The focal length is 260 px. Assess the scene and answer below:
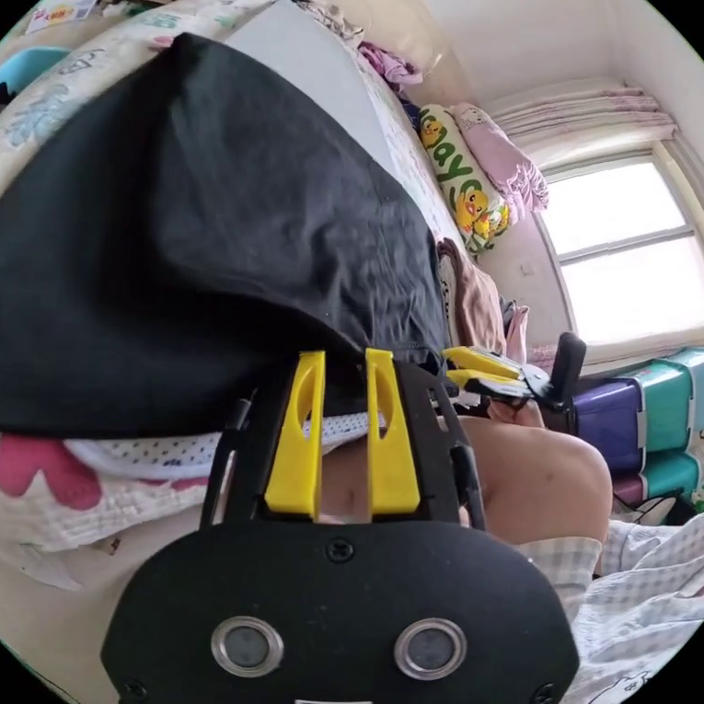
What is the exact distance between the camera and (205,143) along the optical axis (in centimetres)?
14.5

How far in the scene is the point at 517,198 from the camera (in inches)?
54.73

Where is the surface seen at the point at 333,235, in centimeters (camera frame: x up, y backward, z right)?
(12.8, -26.6, -2.0)

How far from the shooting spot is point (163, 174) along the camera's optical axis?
0.116 m

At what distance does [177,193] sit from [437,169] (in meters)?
1.961

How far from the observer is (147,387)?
113mm

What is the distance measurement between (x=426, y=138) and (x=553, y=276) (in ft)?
4.946

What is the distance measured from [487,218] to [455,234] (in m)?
0.324

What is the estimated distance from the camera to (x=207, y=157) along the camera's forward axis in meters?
0.146

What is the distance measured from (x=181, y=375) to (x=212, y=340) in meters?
0.029

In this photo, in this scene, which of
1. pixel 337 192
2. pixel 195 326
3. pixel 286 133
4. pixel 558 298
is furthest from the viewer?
pixel 558 298

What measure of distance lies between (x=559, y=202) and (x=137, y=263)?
122.96 inches

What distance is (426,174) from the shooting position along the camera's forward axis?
119.0 cm

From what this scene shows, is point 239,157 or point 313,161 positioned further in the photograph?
point 313,161

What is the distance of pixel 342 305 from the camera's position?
0.252 metres

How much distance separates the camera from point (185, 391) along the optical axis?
0.429ft

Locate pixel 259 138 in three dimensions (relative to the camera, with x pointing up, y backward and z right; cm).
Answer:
(21.2, -19.4, -9.1)

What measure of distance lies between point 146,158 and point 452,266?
32.00 inches

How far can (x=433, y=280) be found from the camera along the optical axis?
0.611 m

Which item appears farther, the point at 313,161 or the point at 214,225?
the point at 313,161

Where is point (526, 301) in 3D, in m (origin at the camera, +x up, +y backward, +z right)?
(0.412, -1.839, 1.451)

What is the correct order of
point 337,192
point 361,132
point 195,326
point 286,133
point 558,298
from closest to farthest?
point 195,326 → point 286,133 → point 337,192 → point 361,132 → point 558,298

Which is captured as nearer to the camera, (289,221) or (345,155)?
(289,221)
